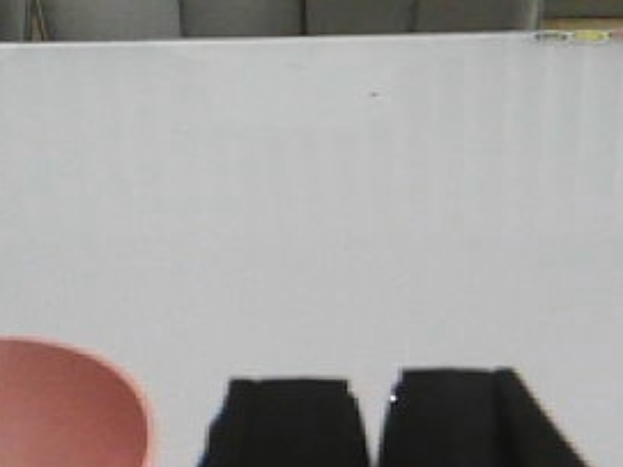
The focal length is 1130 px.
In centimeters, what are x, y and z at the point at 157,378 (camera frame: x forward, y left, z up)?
(47.0, 6.3, -5.9)

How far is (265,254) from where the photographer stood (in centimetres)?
56.0

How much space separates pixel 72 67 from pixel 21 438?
47.5 centimetres

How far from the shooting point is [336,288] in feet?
1.733

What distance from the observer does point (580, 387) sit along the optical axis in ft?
1.487

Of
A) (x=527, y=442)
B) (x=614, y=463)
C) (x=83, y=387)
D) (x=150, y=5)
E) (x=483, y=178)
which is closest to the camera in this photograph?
(x=527, y=442)

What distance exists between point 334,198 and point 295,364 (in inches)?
6.19

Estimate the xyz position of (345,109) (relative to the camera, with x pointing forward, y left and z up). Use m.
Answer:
(0.728, -0.022, 0.080)

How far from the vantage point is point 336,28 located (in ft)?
3.728

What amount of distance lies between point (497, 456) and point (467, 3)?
98.0 cm

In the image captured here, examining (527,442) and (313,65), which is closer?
(527,442)

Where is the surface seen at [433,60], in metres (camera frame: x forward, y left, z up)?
(0.807, -0.088, 0.124)

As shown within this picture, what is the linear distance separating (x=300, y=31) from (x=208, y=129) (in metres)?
0.471

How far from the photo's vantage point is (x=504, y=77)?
2.537 feet

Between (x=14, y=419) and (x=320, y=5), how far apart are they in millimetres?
812

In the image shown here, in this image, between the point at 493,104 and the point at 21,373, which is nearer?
the point at 21,373

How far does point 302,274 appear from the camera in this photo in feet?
1.773

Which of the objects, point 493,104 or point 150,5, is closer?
point 493,104

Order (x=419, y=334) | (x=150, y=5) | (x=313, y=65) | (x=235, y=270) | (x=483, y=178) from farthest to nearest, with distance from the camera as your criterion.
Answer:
(x=150, y=5), (x=313, y=65), (x=483, y=178), (x=235, y=270), (x=419, y=334)

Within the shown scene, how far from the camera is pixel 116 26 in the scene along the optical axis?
1.083 meters

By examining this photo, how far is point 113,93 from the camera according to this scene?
773 mm

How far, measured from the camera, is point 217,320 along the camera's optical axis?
50.8cm

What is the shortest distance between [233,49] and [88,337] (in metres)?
0.391
